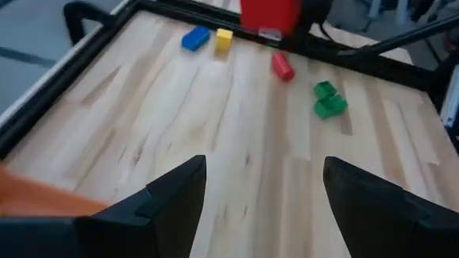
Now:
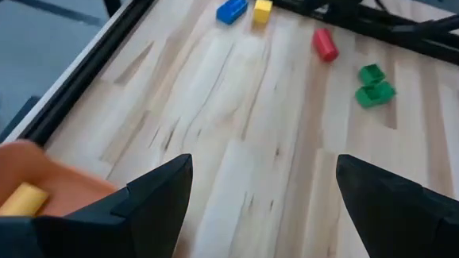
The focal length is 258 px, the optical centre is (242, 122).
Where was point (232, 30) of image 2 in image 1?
[196, 56]
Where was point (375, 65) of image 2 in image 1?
[327, 82]
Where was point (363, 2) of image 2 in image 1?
[311, 31]
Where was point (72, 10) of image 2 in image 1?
[26, 53]
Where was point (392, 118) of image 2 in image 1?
[347, 126]
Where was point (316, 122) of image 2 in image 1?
[281, 132]
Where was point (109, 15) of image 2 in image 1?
[73, 43]
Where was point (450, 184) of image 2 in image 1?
[404, 180]
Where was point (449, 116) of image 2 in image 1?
[393, 123]
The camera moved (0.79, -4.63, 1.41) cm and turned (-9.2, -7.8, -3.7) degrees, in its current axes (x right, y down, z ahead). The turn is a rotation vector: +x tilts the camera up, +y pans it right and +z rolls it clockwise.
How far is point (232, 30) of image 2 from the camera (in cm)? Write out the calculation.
Match in image 1: (196, 56)
Lens distortion: small
With the camera's turn undone = (196, 56) rotated by (9.2, 7.8, 3.7) degrees = (236, 9)
Shift in y = 9 - 30 = -21 px
Pixels from centre = 9 - 122 = -113 px
Depth = (focal length * move down - pixels from centre * move ahead) / shift = (258 * (-4.63) - (-113) * 1.41) / (-21) = (-1194.54 - (-159.33)) / (-21) = -1035.21 / (-21) = 49.3 cm
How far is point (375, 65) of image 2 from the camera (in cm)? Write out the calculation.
Match in image 1: (327, 82)
Lens distortion: small
With the camera's turn undone = (327, 82) rotated by (9.2, 7.8, 3.7) degrees = (376, 42)
Shift in y = 42 - 65 = -23 px
Pixels from centre = 42 - 122 = -80 px
Depth = (focal length * move down - pixels from centre * move ahead) / shift = (258 * (-4.63) - (-80) * 1.41) / (-23) = (-1194.54 - (-112.8)) / (-23) = -1081.74 / (-23) = 47.0 cm
